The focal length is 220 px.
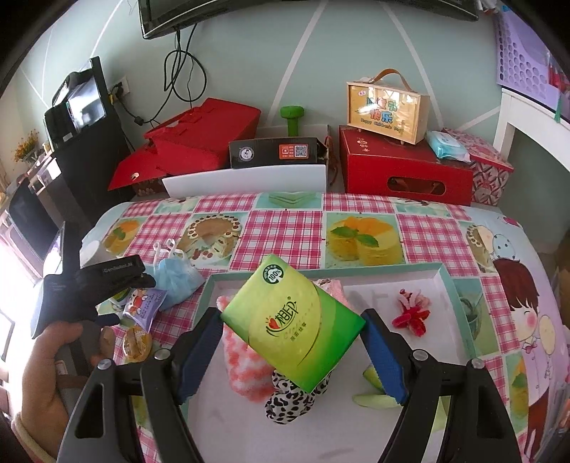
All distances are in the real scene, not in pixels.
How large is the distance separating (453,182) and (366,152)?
0.734 feet

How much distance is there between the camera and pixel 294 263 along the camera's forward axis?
0.950 ft

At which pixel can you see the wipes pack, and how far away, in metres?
[446, 146], 0.374 metres

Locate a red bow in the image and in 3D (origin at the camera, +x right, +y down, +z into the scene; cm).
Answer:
(413, 313), at (13.2, 6.6, 19.8)

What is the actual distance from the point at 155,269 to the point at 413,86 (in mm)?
791

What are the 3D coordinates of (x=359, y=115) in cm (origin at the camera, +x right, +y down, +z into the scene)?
(18.6, -35.8, 47.4)

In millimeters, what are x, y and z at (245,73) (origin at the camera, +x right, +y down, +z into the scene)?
(-134, -549, 500)

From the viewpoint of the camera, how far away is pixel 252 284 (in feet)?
0.32

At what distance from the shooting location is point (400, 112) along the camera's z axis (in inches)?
15.35

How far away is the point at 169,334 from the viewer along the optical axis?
23.4cm

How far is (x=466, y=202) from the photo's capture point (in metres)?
0.40

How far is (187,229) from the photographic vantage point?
365mm

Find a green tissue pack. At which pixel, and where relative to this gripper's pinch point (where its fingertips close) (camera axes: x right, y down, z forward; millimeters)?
(296, 321), offset (2, -7, -40)

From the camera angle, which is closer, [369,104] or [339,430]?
[339,430]

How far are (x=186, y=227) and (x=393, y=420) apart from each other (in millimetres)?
417

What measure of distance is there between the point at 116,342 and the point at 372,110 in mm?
705

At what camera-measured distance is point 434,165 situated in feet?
1.26

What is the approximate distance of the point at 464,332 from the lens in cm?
16.7

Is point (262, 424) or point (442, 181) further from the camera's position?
point (442, 181)

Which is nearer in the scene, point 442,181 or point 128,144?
point 442,181
